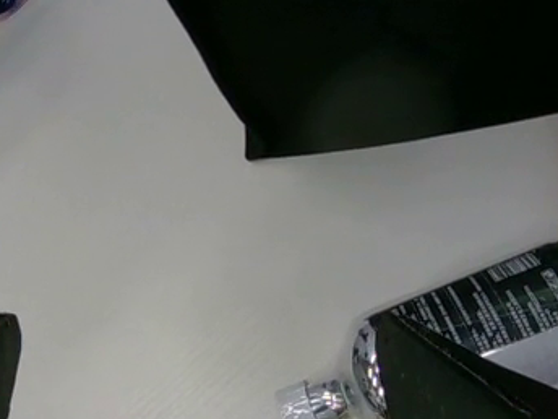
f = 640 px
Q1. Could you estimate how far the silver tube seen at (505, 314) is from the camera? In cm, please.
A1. Approx. 29.6 cm

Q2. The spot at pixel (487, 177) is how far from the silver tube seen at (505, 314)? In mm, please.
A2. Approx. 123 mm

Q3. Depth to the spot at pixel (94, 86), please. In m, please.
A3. Approx. 0.526 m

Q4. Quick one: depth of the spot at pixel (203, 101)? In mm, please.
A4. Approx. 485 mm

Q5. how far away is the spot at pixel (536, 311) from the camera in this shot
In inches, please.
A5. Approx. 11.6 in

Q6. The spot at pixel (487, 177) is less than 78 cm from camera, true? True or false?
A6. True

